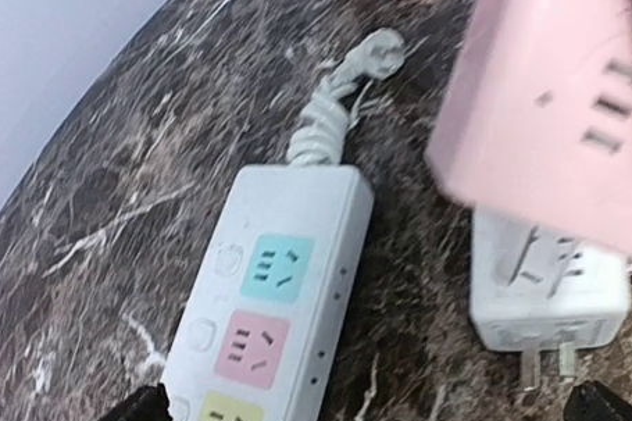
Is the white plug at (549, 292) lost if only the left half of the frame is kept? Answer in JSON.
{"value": "yes"}
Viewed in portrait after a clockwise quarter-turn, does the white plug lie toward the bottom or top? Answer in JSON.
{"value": "bottom"}
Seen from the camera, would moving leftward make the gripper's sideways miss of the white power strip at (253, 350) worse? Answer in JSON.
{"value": "no"}
